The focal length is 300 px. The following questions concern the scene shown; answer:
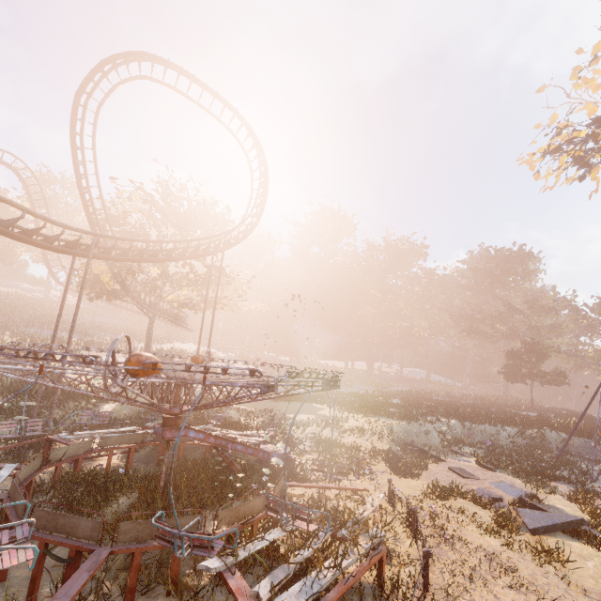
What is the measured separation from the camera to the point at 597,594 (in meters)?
6.84

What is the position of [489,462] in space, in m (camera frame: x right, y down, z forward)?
(10.32, 8.84, 16.39)

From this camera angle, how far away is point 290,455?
11.8m

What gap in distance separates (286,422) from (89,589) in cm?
1559

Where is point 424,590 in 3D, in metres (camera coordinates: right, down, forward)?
(2.42, 5.63, 5.84)

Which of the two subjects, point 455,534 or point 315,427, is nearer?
point 455,534

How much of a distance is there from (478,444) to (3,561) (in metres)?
24.8

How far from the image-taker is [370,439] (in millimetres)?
17500

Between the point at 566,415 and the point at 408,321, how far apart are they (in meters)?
39.0

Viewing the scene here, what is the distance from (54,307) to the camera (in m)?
51.6

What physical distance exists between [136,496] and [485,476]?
1498 centimetres

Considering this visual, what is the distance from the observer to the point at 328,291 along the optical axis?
2675 inches

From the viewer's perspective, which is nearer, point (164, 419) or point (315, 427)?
point (164, 419)

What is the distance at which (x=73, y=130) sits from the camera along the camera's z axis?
19.8m

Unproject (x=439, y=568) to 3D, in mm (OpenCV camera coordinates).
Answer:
(3042, 5848, 6555)

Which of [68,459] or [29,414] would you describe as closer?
[68,459]

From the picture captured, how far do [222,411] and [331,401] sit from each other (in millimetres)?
11236

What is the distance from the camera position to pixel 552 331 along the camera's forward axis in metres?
46.4

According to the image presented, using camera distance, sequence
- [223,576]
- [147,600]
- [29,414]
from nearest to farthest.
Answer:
1. [223,576]
2. [147,600]
3. [29,414]

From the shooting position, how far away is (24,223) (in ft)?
192

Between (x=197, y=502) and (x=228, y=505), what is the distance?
88cm

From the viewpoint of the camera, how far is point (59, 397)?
16.9 meters

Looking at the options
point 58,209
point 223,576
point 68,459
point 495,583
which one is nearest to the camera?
point 223,576
